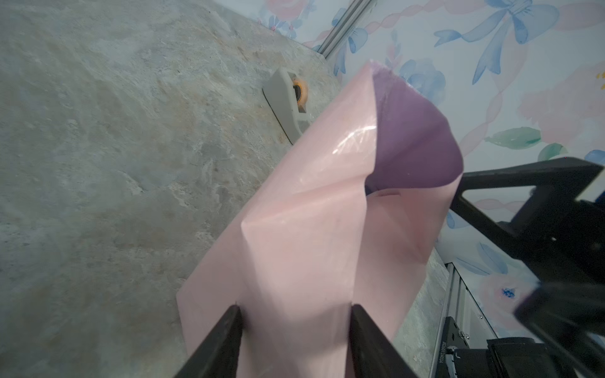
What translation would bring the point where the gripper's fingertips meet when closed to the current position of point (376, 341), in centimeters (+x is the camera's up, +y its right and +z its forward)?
(0.5, 2.6, -2.5)

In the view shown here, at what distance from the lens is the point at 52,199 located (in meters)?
0.152

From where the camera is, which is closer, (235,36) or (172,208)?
(172,208)

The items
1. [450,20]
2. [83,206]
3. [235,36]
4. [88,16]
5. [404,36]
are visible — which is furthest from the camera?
[404,36]

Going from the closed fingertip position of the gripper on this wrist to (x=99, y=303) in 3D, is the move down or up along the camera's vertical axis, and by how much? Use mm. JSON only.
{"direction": "down", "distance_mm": 19}

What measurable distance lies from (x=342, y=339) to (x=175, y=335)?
0.144 metres

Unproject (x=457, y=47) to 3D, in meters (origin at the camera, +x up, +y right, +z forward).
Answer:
(0.335, 0.392, 0.520)

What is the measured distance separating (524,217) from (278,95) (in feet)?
1.085

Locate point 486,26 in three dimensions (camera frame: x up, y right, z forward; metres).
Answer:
(0.355, 0.431, 0.483)

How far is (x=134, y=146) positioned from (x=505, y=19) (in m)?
0.733

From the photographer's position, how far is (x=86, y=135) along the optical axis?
181 millimetres

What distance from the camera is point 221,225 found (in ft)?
0.733

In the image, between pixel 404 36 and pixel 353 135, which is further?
pixel 404 36

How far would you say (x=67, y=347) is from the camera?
0.422ft

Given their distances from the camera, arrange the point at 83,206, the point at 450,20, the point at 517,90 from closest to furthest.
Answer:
the point at 83,206 → the point at 517,90 → the point at 450,20

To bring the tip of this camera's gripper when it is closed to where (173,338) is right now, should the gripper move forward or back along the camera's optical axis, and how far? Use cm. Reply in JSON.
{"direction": "forward", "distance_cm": 6.7}

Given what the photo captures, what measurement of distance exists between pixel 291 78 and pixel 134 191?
0.295 meters

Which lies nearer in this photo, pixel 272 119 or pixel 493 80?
pixel 272 119

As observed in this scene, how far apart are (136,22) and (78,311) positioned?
30.8 cm

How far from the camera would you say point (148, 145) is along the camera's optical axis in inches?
8.33

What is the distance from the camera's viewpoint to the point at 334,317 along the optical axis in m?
0.084

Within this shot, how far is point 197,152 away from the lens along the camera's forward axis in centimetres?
24.2

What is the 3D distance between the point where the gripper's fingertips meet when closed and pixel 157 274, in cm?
13.7

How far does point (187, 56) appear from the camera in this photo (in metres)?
0.298

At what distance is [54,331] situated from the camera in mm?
128

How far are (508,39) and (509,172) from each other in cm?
56.4

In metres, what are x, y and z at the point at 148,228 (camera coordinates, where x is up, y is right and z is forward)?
(-0.028, -0.127, 0.181)
